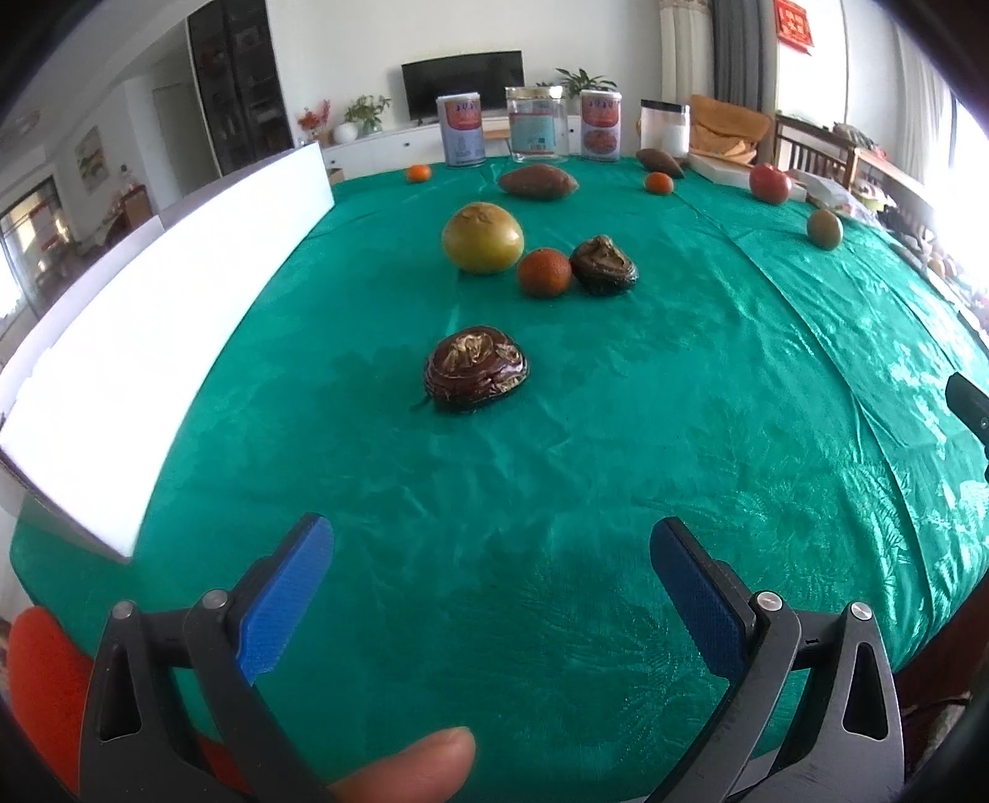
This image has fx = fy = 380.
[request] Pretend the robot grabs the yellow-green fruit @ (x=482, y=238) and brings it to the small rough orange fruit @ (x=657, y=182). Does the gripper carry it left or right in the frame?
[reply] right
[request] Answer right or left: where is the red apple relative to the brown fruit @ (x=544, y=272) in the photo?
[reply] right
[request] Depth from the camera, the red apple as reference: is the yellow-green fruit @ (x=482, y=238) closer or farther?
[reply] closer
